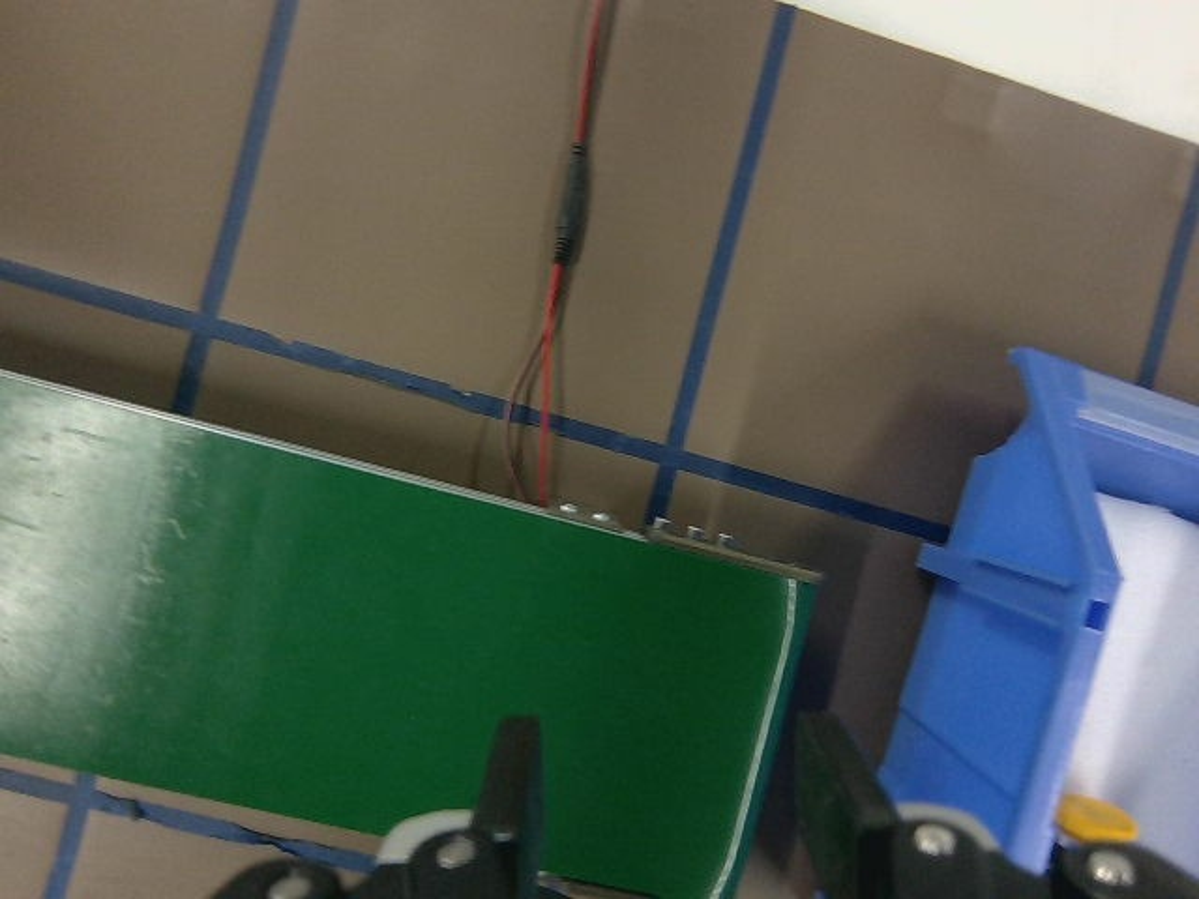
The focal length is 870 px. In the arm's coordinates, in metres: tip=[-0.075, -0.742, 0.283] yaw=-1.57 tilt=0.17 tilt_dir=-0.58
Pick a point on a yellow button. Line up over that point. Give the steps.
Yellow button: at (1089, 819)
Where the gripper would land: (587, 599)
Offset right in the image: about 0.237 m
Offset up in the image: about -0.113 m
Image right, in the arm's axes = (cos(yaw), sin(yaw)) = (cos(-1.57), sin(-1.57)) = (0.001, -1.000)
Image up, in the arm's axes = (-sin(yaw), cos(yaw)) = (1.000, 0.001)
Move = offset right * image right + offset up * image up = 0.237 * (0.001, -1.000) + (-0.113) * (1.000, 0.001) = (-0.113, -0.237) m
Goal = tip + move = (-0.075, -0.742) + (-0.113, -0.237) = (-0.188, -0.979) m
Distance to move = sqrt((-0.113)^2 + (-0.237)^2) = 0.263 m
Lined up to begin with (within 0.02 m)? 0.263 >= 0.02, so no
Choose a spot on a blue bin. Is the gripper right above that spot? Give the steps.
Blue bin: at (997, 688)
Where the gripper would land: (587, 599)
Offset right in the image: about 0.171 m
Offset up in the image: about -0.039 m
Image right, in the arm's axes = (cos(yaw), sin(yaw)) = (cos(-1.57), sin(-1.57)) = (0.001, -1.000)
Image up, in the arm's axes = (-sin(yaw), cos(yaw)) = (1.000, 0.001)
Move = offset right * image right + offset up * image up = 0.171 * (0.001, -1.000) + (-0.039) * (1.000, 0.001) = (-0.039, -0.171) m
Goal = tip + move = (-0.075, -0.742) + (-0.039, -0.171) = (-0.114, -0.913) m
Distance to move = sqrt((-0.039)^2 + (-0.171)^2) = 0.175 m
Lined up (within 0.02 m)? 0.175 >= 0.02, so no
